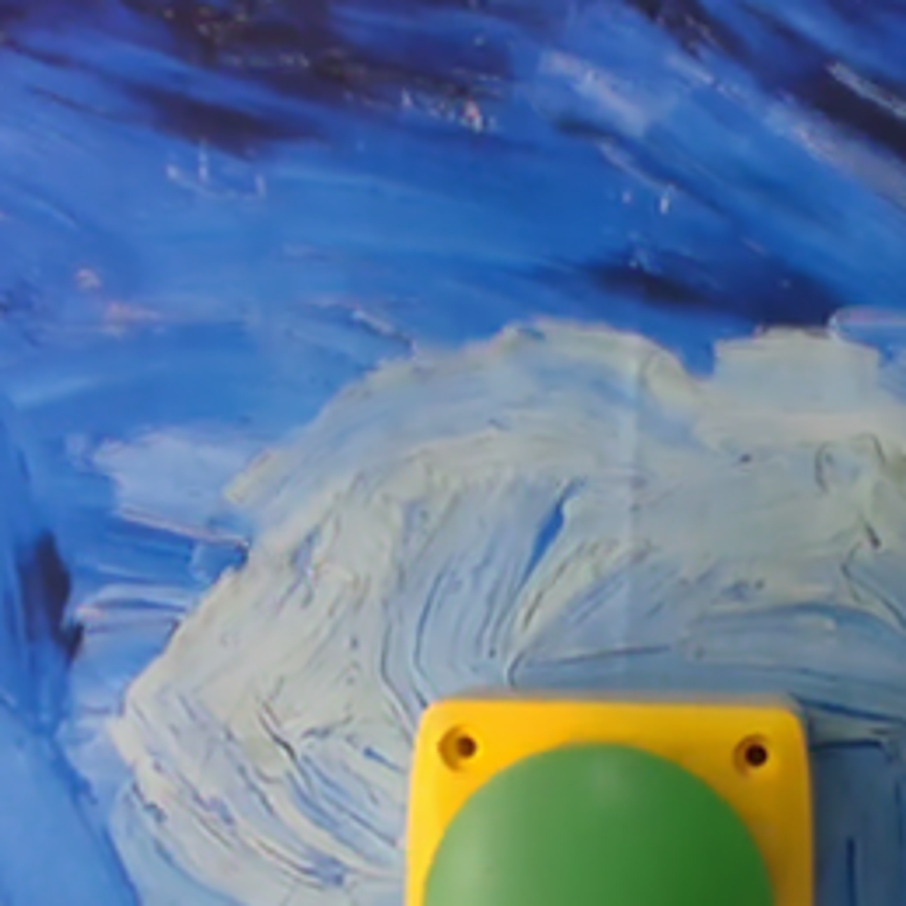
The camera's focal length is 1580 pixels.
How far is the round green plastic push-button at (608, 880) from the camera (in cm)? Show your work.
Actual size ≈ 5.6 cm
Opposite edges: (428, 878), (767, 882)
Size in pixels = √((767 - 428)² + (882 - 878)²) = 339 px
Depth = focal length · actual size / size in pixels = 1580 · 5.6 / 339 = 26.1 cm
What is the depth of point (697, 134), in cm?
34.6
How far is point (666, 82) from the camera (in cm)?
34.7
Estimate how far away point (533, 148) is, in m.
0.35
